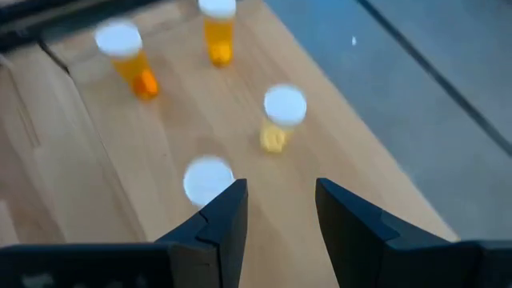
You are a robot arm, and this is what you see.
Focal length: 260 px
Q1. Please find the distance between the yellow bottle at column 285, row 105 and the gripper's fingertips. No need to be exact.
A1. 64 mm

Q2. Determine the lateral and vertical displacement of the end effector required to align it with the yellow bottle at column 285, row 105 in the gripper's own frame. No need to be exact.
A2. right by 4 mm / up by 23 mm

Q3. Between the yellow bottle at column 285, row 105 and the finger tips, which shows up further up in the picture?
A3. the yellow bottle at column 285, row 105

